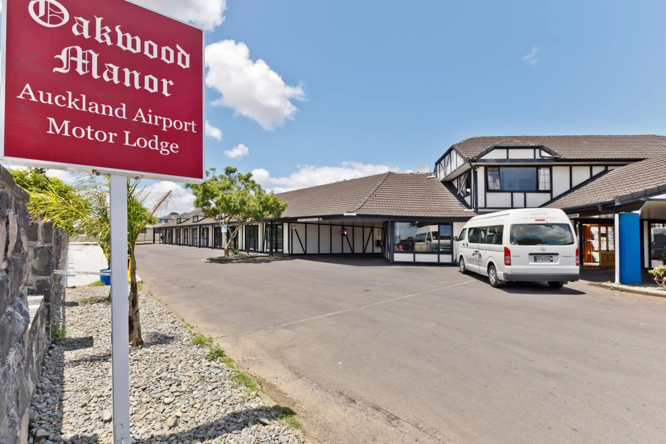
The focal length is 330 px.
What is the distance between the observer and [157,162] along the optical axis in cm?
293

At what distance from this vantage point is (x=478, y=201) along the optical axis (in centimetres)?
1842

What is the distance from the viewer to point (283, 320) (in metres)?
6.73

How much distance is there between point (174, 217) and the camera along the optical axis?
6362 centimetres

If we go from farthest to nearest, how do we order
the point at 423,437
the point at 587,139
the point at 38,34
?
1. the point at 587,139
2. the point at 423,437
3. the point at 38,34

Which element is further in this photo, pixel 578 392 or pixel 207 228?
pixel 207 228

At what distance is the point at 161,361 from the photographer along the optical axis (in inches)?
172

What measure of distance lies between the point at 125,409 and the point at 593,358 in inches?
226

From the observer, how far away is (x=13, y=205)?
103 inches

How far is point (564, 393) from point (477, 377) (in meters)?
0.89

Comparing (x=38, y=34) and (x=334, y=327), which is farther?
(x=334, y=327)

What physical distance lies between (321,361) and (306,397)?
103 centimetres

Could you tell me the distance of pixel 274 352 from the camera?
4953mm

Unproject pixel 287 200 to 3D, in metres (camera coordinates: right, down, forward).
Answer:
(-4.35, -2.08, 31.52)

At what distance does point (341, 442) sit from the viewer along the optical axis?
2.85 metres

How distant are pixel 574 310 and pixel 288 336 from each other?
6490 mm

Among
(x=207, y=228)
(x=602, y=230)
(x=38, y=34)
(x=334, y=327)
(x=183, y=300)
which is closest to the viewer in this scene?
(x=38, y=34)

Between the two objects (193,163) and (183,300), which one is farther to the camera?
(183,300)

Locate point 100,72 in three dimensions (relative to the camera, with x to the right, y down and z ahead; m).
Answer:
(-1.88, -1.21, 2.66)

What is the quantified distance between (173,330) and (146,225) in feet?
6.27

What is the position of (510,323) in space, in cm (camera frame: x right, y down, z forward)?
(343, 197, 635)

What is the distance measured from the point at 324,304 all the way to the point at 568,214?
12.3 metres

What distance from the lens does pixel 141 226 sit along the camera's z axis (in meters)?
5.27
